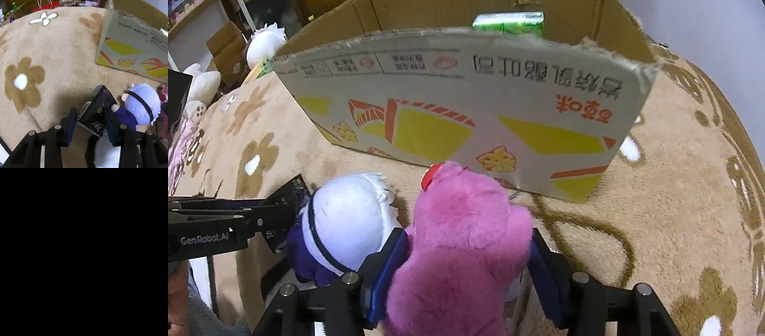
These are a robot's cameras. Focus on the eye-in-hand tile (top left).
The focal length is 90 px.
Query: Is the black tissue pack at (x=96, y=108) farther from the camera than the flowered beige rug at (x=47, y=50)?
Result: no
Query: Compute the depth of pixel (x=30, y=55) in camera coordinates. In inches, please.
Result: ~7 inches
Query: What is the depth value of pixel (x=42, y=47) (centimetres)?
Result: ~17 centimetres
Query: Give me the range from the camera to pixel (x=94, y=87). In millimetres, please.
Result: ~151 millimetres
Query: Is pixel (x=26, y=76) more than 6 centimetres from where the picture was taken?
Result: yes
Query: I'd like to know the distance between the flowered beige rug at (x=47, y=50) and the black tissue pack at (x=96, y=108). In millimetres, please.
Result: ~151 millimetres
